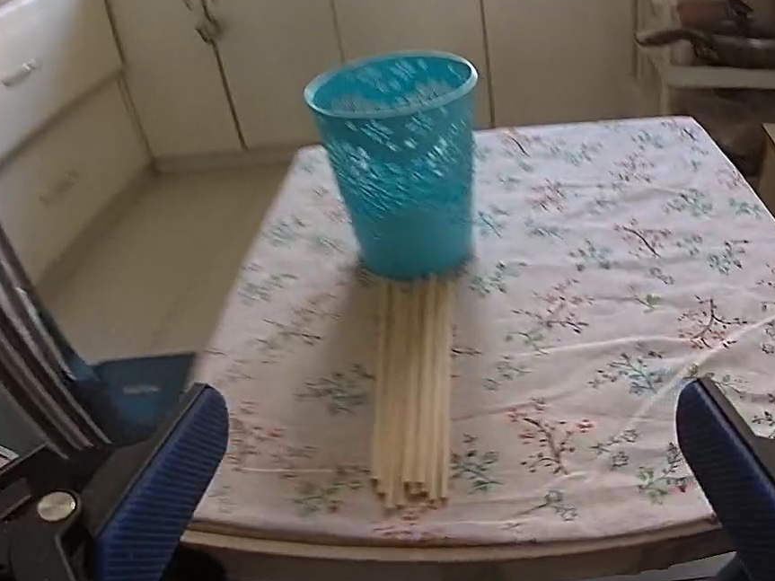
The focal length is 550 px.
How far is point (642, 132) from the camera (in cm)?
62.0
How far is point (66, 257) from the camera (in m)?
1.248
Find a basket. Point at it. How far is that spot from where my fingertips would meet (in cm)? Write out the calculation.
Where the fingertips would meet: pixel (457, 391), depth: about 12.9 cm
Basket: pixel (395, 118), depth: about 36.1 cm
Ahead = object depth - fingertip depth = 36.1 - 12.9 = 23.2 cm
Right of the fingertips: about -3.9 cm
Down from the fingertips: about -11.7 cm
Distance = sqrt(ahead^2 + right^2 + down^2) = sqrt(23.2^2 + (-3.9)^2 + (-11.7)^2) = 26.3 cm
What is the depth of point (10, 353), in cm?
47.7
